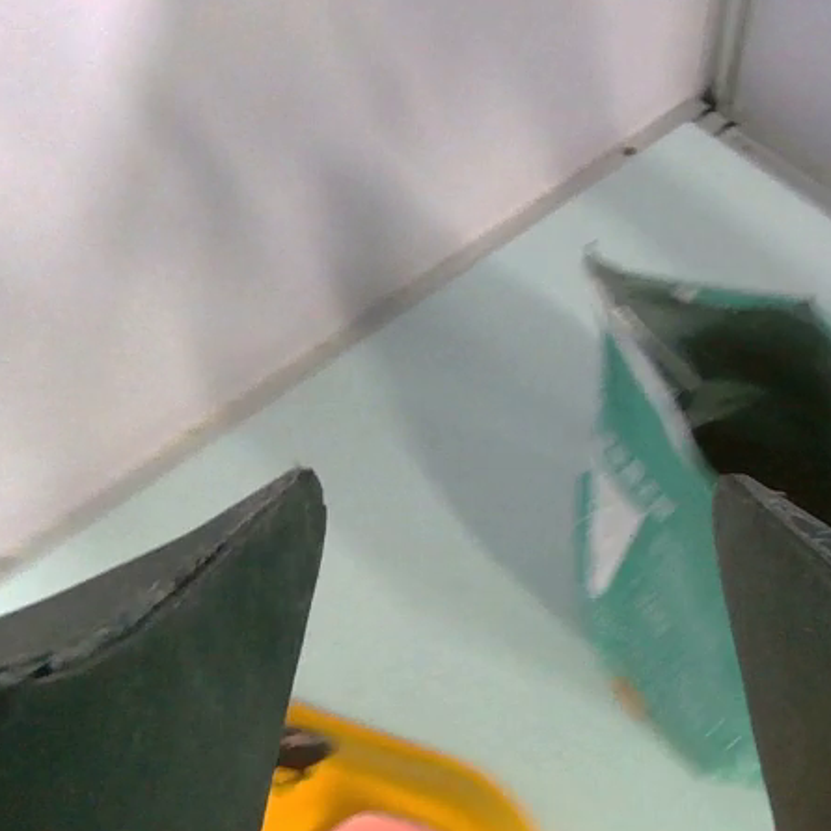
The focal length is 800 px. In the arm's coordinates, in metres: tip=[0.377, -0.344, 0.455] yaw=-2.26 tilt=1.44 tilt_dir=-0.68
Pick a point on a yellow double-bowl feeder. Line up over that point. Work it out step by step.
Yellow double-bowl feeder: pixel (356, 774)
Where the gripper would land: (570, 780)
Error right in the image ≈ -0.132 m
Error up in the image ≈ 0.000 m
Image right, in the arm's axes = (cos(yaw), sin(yaw)) = (cos(-2.26), sin(-2.26)) = (-0.636, -0.772)
Image up, in the arm's axes = (-sin(yaw), cos(yaw)) = (0.772, -0.636)
Move = error right * image right + error up * image up = -0.132 * (-0.636, -0.772) + 0.000 * (0.772, -0.636) = (0.084, 0.102) m
New position = tip + move = (0.377, -0.344) + (0.084, 0.102) = (0.461, -0.242) m
Length of the move = sqrt(0.084^2 + 0.102^2) = 0.132 m
Lined up already (within 0.02 m)? 0.132 >= 0.02, so no
